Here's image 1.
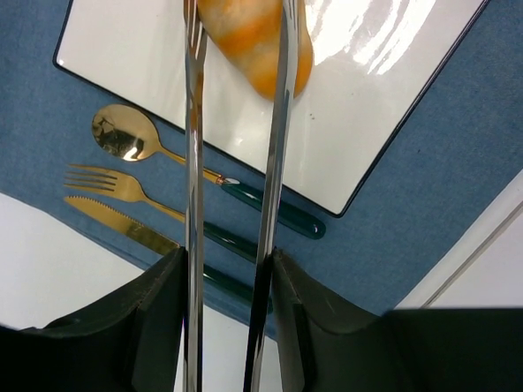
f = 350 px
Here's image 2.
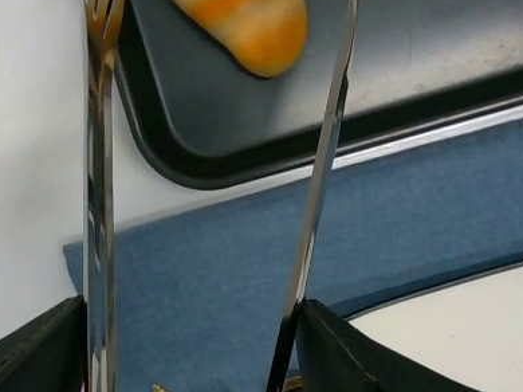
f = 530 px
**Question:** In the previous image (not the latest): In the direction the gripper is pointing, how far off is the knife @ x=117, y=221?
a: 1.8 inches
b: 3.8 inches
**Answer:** b

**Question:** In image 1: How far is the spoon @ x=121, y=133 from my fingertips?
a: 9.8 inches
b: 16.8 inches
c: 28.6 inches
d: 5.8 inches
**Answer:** d

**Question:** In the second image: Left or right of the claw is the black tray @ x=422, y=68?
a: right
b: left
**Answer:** a

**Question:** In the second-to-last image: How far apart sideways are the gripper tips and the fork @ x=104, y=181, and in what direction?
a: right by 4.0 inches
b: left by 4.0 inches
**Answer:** b

